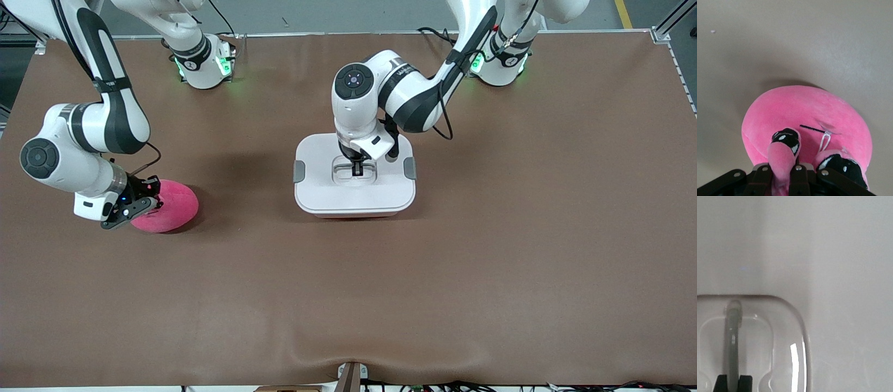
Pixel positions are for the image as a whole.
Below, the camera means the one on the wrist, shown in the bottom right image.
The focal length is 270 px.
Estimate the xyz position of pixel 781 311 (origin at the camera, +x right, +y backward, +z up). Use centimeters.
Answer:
(-0.9, -17.5, -1.1)

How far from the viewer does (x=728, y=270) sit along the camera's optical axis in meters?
0.164

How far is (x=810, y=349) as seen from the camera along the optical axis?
179 mm

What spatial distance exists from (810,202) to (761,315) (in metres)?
0.075

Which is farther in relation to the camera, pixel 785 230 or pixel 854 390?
pixel 854 390

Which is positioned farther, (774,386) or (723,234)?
(774,386)

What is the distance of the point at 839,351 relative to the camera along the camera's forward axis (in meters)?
0.181

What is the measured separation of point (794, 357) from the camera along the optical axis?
0.588 feet

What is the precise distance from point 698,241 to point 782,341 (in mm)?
83

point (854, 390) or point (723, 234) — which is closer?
point (723, 234)

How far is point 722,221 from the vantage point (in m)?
0.158

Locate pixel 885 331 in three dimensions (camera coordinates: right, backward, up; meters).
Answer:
(0.056, -0.182, -0.024)

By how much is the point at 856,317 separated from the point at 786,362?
53 mm

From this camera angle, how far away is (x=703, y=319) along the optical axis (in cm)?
17.0

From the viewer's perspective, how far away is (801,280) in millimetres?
171

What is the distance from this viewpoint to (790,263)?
0.552 ft
